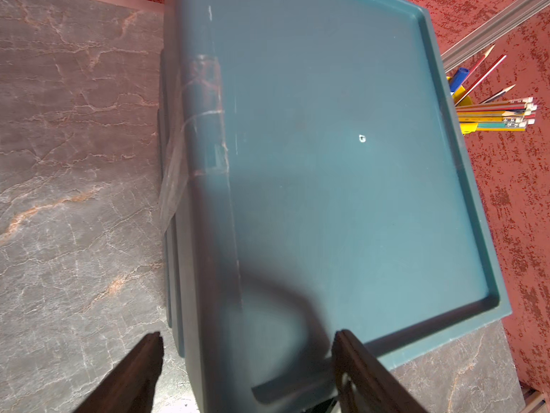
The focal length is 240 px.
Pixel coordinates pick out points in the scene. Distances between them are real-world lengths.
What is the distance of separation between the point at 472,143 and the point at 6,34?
2.900 ft

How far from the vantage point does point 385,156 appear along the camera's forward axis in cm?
14.4

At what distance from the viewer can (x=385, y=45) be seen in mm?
165

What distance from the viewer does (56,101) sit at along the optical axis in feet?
0.82

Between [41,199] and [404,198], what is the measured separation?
33.0cm

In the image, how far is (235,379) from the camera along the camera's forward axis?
0.260 ft

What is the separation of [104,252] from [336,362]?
260 millimetres

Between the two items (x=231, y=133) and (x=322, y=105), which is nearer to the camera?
(x=231, y=133)

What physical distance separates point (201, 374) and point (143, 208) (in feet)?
0.79

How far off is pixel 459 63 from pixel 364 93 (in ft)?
2.27

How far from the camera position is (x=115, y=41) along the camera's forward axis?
0.29 meters

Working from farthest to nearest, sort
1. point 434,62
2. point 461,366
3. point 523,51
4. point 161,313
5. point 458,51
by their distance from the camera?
1. point 458,51
2. point 523,51
3. point 461,366
4. point 161,313
5. point 434,62

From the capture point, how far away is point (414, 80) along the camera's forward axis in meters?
0.17

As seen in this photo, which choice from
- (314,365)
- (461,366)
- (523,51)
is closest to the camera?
(314,365)

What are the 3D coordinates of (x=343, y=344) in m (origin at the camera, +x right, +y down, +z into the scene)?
(0.024, 0.046, 0.089)

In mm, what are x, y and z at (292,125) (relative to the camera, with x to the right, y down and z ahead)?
(7, -36, 117)

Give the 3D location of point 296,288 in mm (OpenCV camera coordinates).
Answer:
(8, 32, 101)

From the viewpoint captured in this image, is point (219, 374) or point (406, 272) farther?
point (406, 272)

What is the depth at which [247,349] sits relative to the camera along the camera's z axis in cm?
8.5

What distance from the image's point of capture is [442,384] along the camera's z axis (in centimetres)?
45.2

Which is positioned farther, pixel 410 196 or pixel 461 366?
pixel 461 366

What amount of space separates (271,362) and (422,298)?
9.1 centimetres

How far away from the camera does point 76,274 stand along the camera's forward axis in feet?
0.76
